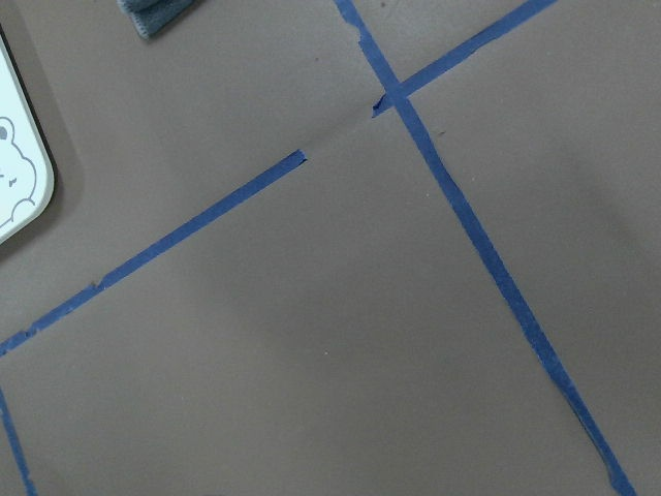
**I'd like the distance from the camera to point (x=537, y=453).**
Close to 27.0 centimeters.

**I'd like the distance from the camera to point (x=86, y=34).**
Close to 38.4 centimeters.

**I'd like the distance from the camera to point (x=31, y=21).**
Close to 40.3 centimeters.

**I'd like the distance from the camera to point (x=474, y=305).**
Close to 28.4 centimeters.

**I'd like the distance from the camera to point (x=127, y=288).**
Close to 35.9 centimeters.

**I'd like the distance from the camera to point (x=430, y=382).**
Close to 29.0 centimeters.

